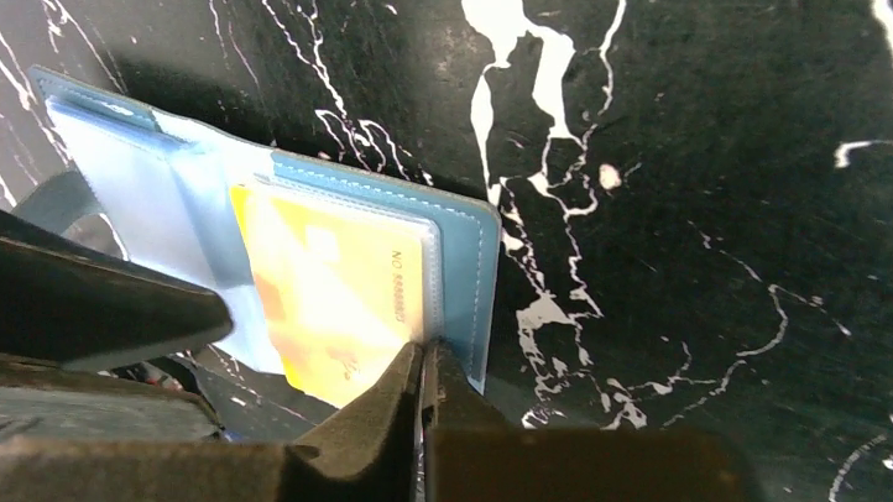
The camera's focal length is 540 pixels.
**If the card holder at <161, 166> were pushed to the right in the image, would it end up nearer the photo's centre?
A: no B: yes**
B

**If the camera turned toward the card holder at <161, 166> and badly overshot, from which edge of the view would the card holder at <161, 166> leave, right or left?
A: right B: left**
A

